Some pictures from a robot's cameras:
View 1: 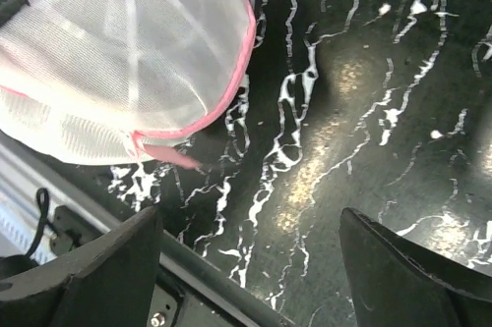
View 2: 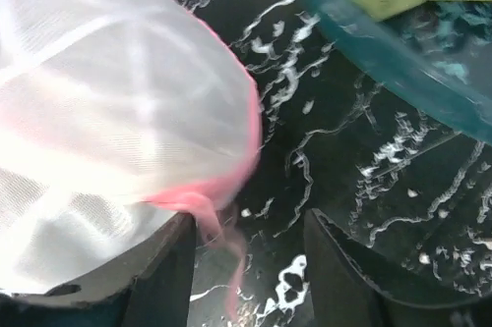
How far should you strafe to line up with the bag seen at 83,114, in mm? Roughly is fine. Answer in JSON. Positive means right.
{"right_mm": -60}

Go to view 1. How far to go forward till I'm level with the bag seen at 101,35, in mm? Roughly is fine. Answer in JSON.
{"result_mm": 80}

